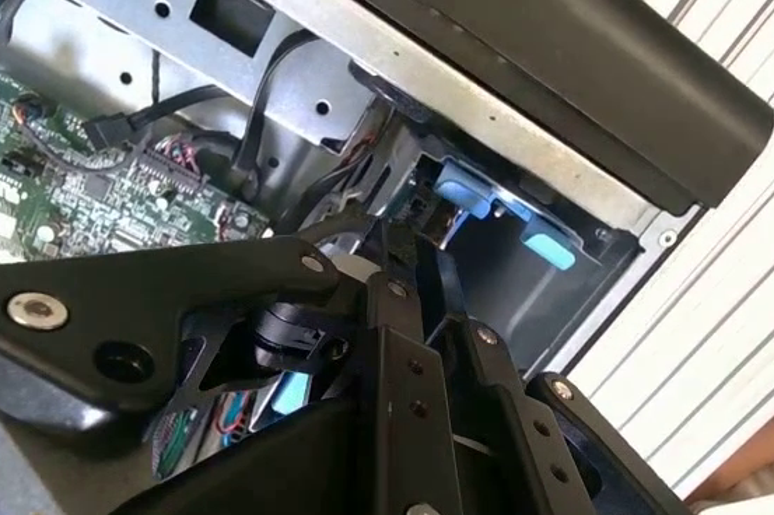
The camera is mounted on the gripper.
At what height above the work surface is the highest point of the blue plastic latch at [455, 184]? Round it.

0.16 meters.

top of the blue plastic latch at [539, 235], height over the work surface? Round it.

0.16 meters.

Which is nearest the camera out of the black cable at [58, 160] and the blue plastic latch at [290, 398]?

The blue plastic latch.

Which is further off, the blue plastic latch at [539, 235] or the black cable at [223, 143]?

The black cable.

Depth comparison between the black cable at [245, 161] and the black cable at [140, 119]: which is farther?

The black cable at [140, 119].

